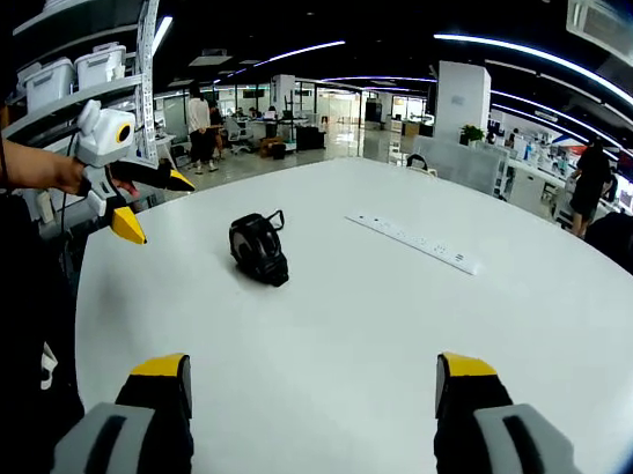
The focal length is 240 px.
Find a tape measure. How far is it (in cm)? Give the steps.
Location: (259, 247)
Opposite edges: (255, 213), (260, 281)
Span in the image = √((260 − 255)² + (281 − 213)²) = 68 px
Physical span ≈ 9.6 cm
Distance = focal length × physical span ÷ span in the image = 240 × 9.6 ÷ 68 = 33.9 cm
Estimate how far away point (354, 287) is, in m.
0.340
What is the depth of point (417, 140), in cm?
103.5
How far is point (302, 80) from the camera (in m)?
5.208
